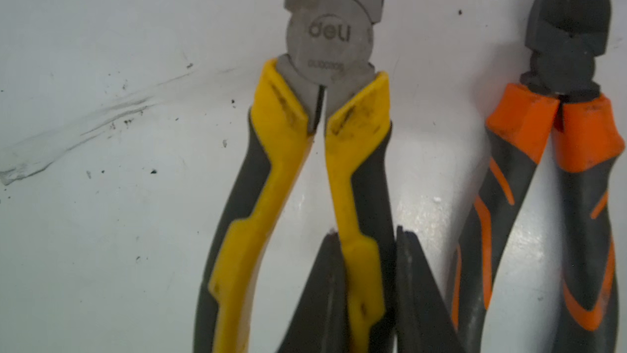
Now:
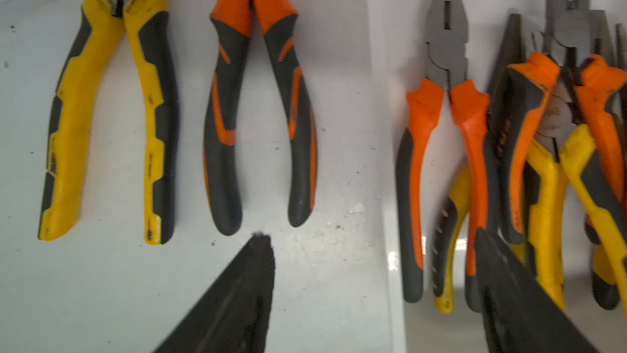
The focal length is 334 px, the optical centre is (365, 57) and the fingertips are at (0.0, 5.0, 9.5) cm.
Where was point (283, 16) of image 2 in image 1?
[610, 154]
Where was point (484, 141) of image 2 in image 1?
out of view
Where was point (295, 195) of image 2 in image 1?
out of view
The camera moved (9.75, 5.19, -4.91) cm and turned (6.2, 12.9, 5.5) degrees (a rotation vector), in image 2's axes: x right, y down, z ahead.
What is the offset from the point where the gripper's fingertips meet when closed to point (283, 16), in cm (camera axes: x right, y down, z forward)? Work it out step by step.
Match in image 1: (610, 154)
Lens distortion: small
With the camera's turn undone = (610, 154) rotated by (-6.2, -12.9, -5.5) degrees = (523, 161)
Parallax in x = 523 - 283 = 240 px
Pixels from centre = 523 - 365 = 158 px
Depth = (focal length * move right - pixels from centre * move ahead) / parallax = (334 * 9.75 - 158 * (-4.91)) / 240 = (3256.5 - (-775.78)) / 240 = 4032.28 / 240 = 16.8 cm
Right of the camera = (x - centre x) * depth / focal length = (283 - 365) * 16.8 / 334 = -4.1 cm
Down from the camera = (y - centre y) * depth / focal length = (16 - 57) * 16.8 / 334 = -2.1 cm
From the fingertips = (right, down, depth) - fingertips = (-4.1, -2.1, 16.8) - (0.0, 5.0, 9.5) = (-4.1, -7.1, 7.3) cm
Between the fingers? no
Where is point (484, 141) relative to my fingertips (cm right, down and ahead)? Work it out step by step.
Match in image 1: out of view, so can't triangulate
Depth ~ 17.1 cm
Right of the camera ~ 6.0 cm
Down from the camera ~ 4.0 cm
From the fingertips = (right, down, depth) - fingertips = (6.0, 4.0, 17.1) - (0.0, 5.0, 9.5) = (6.0, -1.0, 7.6) cm
Between the fingers? no
